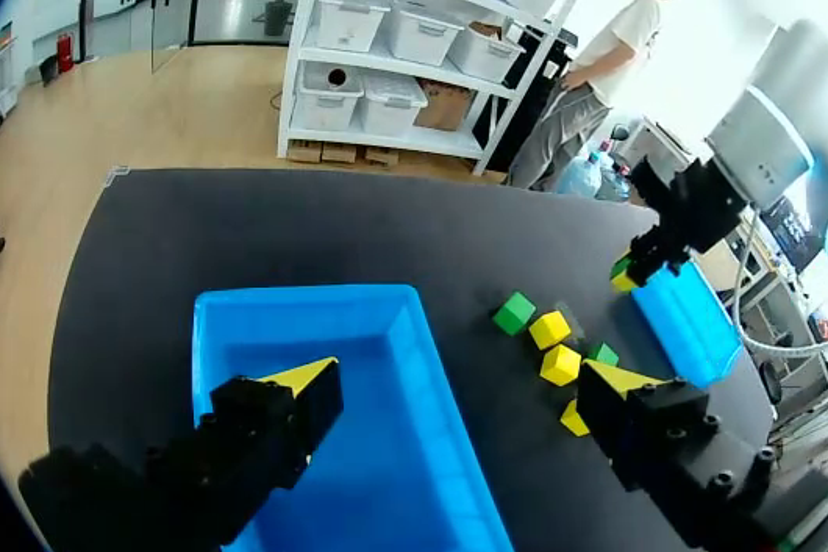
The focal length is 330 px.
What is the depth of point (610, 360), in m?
0.34
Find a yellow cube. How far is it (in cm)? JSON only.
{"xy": [549, 330], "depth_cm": 33.9}
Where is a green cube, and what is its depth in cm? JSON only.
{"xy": [517, 308], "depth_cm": 34.2}
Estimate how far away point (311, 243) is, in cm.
32.4
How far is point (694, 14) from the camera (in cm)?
183.1
